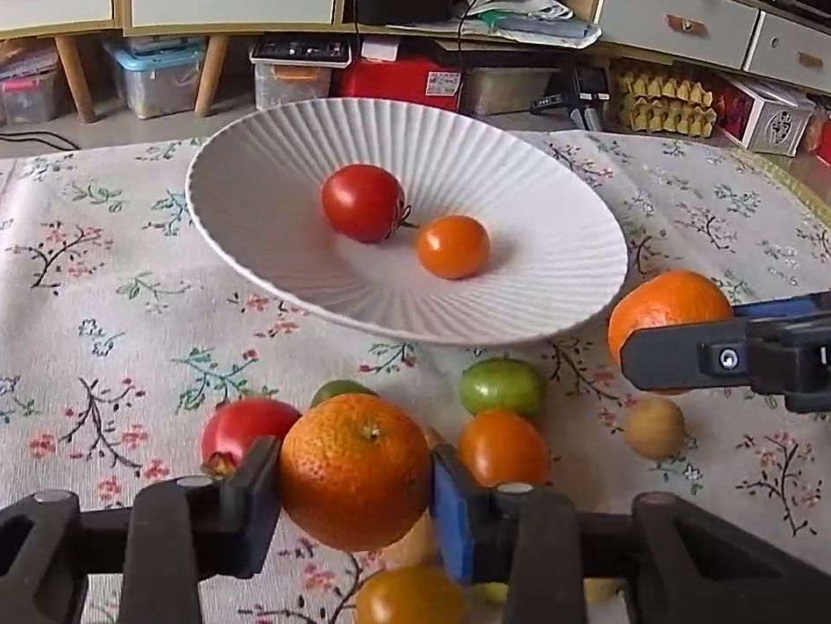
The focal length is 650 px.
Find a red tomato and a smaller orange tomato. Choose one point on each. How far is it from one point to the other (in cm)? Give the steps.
Red tomato: pixel (361, 197), depth ≈ 30.9 cm
Smaller orange tomato: pixel (453, 246), depth ≈ 29.9 cm
Offset across the image ≈ 4.9 cm
Depth offset = 30.9 - 29.9 = 1.0 cm
Straight-line distance = sqrt(offset across the image^2 + depth offset^2) = sqrt(4.9^2 + 1.0^2) = 5.0 cm
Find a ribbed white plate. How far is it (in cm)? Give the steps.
Pixel: (556, 265)
Opposite edges: (195, 158), (621, 286)
Apparent size = sqrt((621 - 195)^2 + (286 - 158)^2) = 445 px
Physical size ≈ 20.4 cm
Distance from the camera = focal length * physical size / apparent size = 650 * 20.4 / 445 = 29.8 cm
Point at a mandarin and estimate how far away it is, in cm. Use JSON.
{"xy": [356, 463], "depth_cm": 12.8}
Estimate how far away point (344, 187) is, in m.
0.311
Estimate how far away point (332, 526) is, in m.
0.128
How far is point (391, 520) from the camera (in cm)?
12.9
